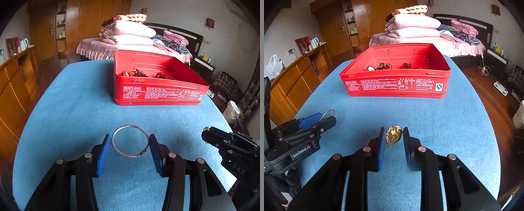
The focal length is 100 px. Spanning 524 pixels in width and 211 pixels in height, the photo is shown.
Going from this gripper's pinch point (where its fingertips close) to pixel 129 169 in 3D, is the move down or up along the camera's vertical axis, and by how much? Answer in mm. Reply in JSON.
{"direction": "down", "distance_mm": 48}

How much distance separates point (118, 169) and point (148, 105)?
5.76 inches

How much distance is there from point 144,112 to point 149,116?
0.043 ft

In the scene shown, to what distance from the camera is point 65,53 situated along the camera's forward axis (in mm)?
2234

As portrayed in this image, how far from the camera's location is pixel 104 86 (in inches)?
9.91

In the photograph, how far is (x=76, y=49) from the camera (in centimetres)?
235.0

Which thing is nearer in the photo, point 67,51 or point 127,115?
point 127,115

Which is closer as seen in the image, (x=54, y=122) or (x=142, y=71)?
(x=54, y=122)

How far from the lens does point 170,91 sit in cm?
19.7

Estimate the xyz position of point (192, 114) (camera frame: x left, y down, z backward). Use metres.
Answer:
(-0.153, 0.011, -0.212)

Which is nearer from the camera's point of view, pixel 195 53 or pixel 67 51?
pixel 195 53

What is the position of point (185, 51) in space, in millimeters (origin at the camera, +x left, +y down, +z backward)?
(-1007, -1066, -1374)

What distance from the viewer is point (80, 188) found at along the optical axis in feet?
0.126

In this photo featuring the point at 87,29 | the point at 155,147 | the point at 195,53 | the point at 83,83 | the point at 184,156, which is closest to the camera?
the point at 155,147

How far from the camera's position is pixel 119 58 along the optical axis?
33.6 cm

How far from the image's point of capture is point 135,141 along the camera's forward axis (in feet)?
0.515

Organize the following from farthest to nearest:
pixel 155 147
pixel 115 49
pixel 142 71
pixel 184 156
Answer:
pixel 115 49 → pixel 142 71 → pixel 184 156 → pixel 155 147

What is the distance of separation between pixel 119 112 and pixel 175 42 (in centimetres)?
179.3

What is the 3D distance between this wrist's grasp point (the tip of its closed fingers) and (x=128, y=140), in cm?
2.9

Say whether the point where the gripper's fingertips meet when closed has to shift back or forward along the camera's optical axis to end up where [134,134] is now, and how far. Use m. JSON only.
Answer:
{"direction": "forward", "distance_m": 0.035}

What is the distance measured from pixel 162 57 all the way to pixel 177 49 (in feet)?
4.803

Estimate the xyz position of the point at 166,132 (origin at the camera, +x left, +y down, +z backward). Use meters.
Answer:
(-0.067, 0.041, -0.172)

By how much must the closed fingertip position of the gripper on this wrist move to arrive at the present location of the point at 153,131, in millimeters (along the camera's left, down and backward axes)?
(-42, 2, -42)

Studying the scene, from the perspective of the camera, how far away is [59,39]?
1.918m

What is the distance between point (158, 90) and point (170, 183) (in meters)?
0.171

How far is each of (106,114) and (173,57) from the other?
358 mm

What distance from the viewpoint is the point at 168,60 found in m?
0.359
